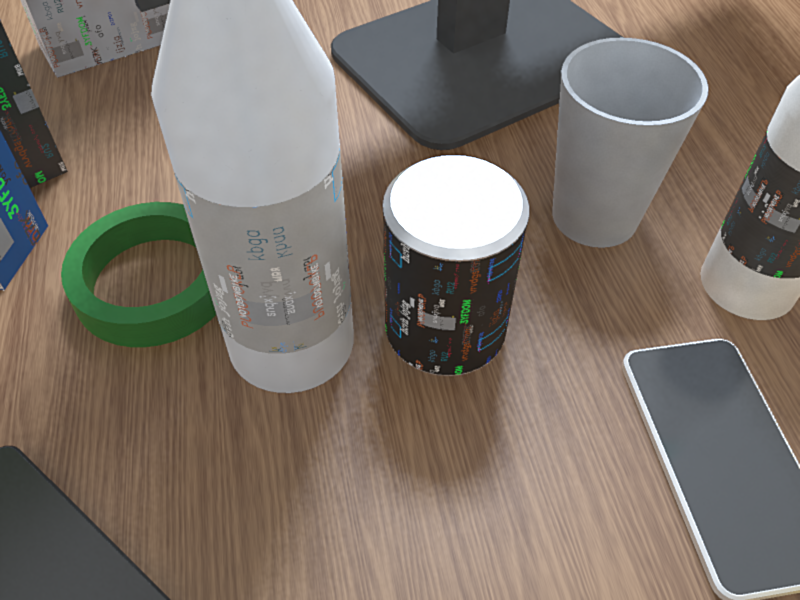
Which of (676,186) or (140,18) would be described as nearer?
(676,186)

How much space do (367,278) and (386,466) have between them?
0.438ft

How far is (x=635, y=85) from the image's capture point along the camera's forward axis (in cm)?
48.9

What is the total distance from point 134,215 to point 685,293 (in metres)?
0.359

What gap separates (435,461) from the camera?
16.47 inches

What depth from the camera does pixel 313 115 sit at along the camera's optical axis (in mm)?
309

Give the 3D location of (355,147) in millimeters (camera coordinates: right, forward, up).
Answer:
(-33, 579, 115)

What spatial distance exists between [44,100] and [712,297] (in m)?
0.521

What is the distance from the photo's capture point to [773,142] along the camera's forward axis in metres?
0.404

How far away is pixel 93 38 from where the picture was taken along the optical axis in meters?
0.624

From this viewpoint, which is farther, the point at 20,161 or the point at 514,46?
the point at 514,46

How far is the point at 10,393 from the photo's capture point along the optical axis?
444 mm

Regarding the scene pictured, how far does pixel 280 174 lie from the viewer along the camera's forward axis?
0.318 meters

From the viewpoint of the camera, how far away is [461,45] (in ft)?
2.086

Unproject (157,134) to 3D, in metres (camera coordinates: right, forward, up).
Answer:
(-0.185, 0.587, 0.126)

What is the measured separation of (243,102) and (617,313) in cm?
28.5

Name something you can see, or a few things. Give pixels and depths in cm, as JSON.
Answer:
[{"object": "can", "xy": [451, 262], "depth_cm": 37.0}, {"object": "cup", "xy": [613, 149], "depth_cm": 44.0}]

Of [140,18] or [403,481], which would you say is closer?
[403,481]
